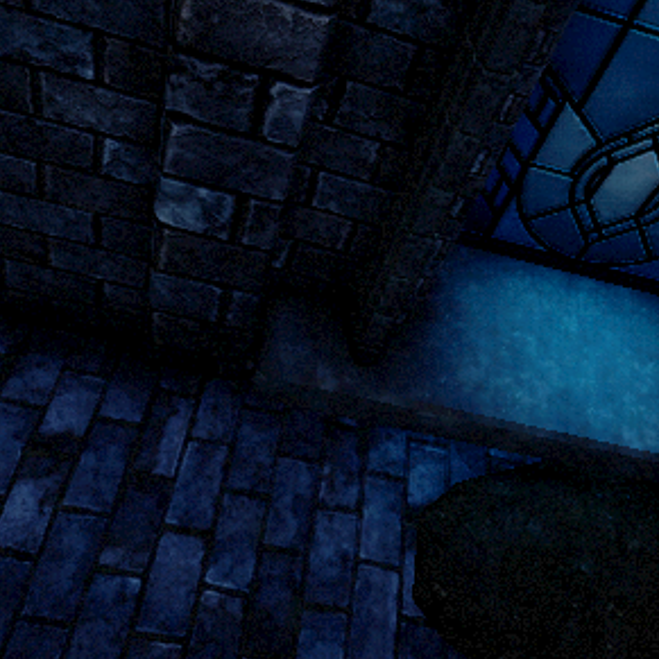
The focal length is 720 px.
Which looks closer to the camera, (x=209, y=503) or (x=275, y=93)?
(x=275, y=93)

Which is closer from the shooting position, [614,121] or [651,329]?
[614,121]

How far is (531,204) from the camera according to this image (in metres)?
2.87

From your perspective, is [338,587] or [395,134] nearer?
[395,134]

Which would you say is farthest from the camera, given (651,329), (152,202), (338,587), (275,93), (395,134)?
(651,329)

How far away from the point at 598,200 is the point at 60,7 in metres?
2.04

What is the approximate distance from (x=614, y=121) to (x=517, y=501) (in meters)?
1.64

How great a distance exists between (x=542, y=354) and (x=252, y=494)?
129 cm

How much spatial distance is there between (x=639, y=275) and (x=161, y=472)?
2.18 metres

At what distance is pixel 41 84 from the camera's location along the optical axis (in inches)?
87.9

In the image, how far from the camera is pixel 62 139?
239 cm

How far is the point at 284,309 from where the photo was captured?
9.09 feet

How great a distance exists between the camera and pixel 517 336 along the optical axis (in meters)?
2.93

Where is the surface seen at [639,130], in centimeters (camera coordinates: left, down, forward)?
(-115, -74, 252)

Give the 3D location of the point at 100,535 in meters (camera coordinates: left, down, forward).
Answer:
(0.81, 0.73, 2.81)

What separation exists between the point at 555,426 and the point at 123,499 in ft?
5.46

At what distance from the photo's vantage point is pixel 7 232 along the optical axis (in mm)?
2789

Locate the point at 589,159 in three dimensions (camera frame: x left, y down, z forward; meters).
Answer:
(-1.01, -0.66, 2.65)

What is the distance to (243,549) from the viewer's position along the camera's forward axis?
2886 millimetres

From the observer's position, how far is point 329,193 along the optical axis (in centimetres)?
243

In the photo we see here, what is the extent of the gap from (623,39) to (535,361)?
1269mm

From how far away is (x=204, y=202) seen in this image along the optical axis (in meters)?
2.45

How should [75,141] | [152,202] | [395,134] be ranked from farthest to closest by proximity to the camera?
[152,202]
[75,141]
[395,134]
